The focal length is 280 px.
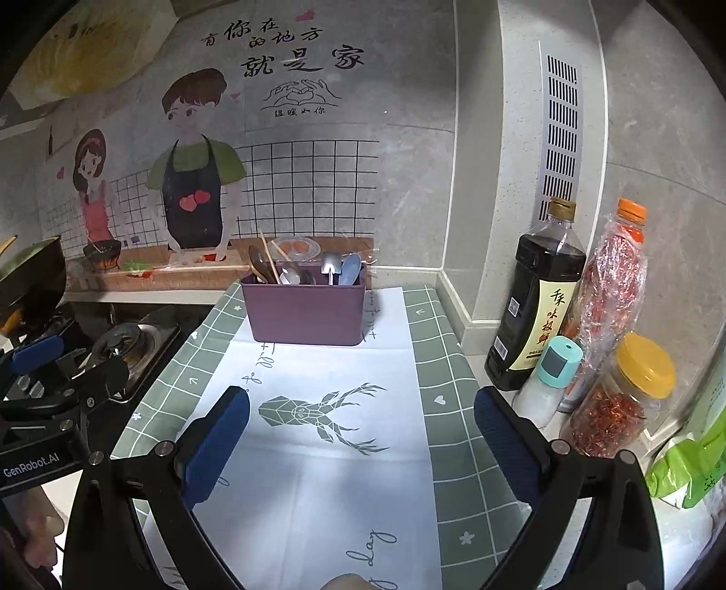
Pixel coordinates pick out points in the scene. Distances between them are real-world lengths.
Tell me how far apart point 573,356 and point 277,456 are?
0.35 meters

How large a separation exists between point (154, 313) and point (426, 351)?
47.7cm

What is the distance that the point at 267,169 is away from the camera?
1.545ft

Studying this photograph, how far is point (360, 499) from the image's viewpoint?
229 mm

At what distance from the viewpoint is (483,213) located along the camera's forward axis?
35.9cm

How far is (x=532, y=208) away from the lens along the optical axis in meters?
0.31

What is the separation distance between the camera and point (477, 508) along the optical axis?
0.667ft

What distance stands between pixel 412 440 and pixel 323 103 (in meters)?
0.55

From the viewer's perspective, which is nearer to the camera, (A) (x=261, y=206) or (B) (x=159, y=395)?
(B) (x=159, y=395)

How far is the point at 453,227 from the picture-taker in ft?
1.64

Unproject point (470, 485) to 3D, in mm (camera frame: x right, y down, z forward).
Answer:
(112, 183, 229)

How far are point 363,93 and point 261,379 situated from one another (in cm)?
51.2

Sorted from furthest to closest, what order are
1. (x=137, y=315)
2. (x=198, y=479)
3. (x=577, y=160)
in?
(x=137, y=315) > (x=577, y=160) > (x=198, y=479)

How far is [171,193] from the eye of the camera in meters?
0.48

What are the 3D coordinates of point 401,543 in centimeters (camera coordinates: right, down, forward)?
(3.6, 21.5, 18.7)

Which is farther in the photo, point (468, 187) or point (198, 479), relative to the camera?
point (468, 187)

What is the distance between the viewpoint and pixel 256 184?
486 millimetres
